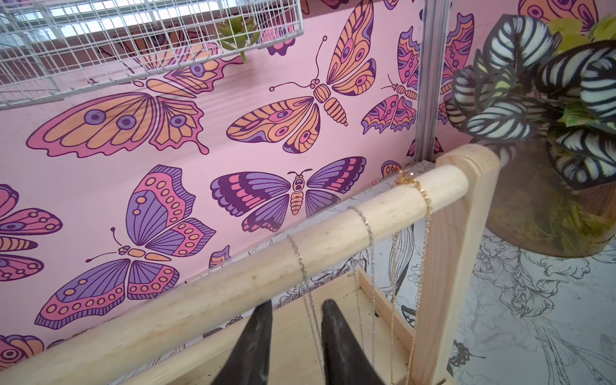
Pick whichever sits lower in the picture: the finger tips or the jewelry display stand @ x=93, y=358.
In the picture, the jewelry display stand @ x=93, y=358 appears lower than the finger tips.

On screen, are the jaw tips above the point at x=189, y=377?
Yes.

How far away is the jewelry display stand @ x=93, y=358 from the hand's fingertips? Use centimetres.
My estimate: 6.9 cm.

